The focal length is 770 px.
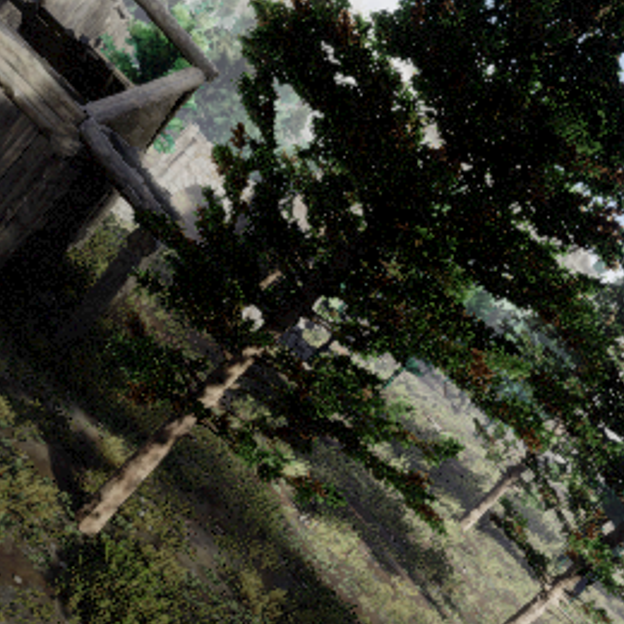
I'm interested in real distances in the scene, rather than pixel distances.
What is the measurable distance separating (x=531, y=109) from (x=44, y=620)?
7617mm

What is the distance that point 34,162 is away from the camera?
14002mm

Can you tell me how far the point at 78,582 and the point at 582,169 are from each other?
7211mm

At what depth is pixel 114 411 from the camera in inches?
559

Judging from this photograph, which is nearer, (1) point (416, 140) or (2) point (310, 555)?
(1) point (416, 140)

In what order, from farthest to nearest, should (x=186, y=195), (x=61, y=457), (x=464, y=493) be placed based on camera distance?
1. (x=186, y=195)
2. (x=464, y=493)
3. (x=61, y=457)

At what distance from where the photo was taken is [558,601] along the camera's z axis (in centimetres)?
1708

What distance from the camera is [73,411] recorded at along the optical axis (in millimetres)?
12763

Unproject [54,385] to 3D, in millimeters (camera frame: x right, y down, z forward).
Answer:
(-4449, 1251, 13193)

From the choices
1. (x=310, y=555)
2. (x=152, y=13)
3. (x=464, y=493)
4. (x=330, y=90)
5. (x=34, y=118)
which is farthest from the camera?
(x=464, y=493)

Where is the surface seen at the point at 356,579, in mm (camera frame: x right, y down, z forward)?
(914, 5535, 15971)

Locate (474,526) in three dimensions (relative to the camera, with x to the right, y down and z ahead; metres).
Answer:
(5.82, 7.72, 27.79)

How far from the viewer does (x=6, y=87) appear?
1378 centimetres

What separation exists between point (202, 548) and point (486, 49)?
854 centimetres

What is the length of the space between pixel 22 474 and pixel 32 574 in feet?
5.73

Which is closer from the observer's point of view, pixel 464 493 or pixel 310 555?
pixel 310 555

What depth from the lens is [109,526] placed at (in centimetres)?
1090

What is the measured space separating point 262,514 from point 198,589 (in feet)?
12.8

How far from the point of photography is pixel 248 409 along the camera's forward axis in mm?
20565

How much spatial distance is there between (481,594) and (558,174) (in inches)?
648

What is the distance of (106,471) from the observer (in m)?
12.2

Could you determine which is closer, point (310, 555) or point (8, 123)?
point (8, 123)

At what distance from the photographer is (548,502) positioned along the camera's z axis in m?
17.7
